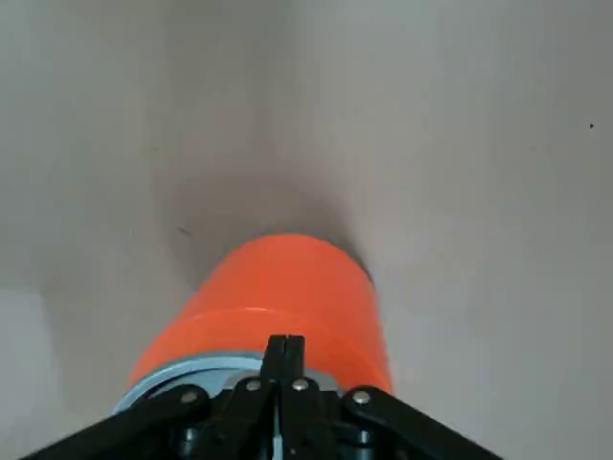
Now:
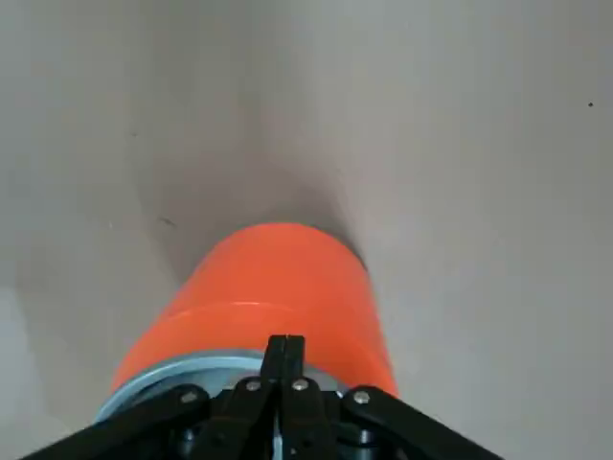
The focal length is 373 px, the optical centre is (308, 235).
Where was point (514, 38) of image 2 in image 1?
[516, 62]
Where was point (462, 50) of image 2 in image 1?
[465, 72]
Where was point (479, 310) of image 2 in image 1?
[481, 323]
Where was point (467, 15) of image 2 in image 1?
[470, 40]
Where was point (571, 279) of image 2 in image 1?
[573, 294]
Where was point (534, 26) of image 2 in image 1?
[535, 50]
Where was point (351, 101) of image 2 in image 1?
[359, 119]
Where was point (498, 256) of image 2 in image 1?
[500, 270]
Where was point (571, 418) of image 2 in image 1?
[575, 433]
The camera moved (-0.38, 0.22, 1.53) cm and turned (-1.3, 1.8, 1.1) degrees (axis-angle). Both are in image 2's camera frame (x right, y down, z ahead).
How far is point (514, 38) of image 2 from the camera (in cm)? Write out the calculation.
Same point in image 1: (516, 62)
Lens distortion: small
With the camera's turn undone = (516, 62) rotated by (1.3, -1.8, -1.1) degrees = (500, 51)
Shift in x = 500 - 514 = -14 px
Pixels from centre = 500 - 308 = 192 px
Depth = (focal length · move right - pixels from centre · move ahead) / shift = (373 · (-0.38) - 192 · 1.53) / (-14) = (-141.74 - 293.76) / (-14) = -435.5 / (-14) = 31.1 cm
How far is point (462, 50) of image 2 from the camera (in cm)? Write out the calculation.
Same point in image 1: (465, 72)
Lens distortion: small
With the camera's turn undone = (465, 72) rotated by (1.3, -1.8, -1.1) degrees = (450, 61)
Shift in x = 450 - 462 = -12 px
Pixels from centre = 450 - 308 = 142 px
Depth = (focal length · move right - pixels from centre · move ahead) / shift = (373 · (-0.38) - 142 · 1.53) / (-12) = (-141.74 - 217.26) / (-12) = -359 / (-12) = 29.9 cm
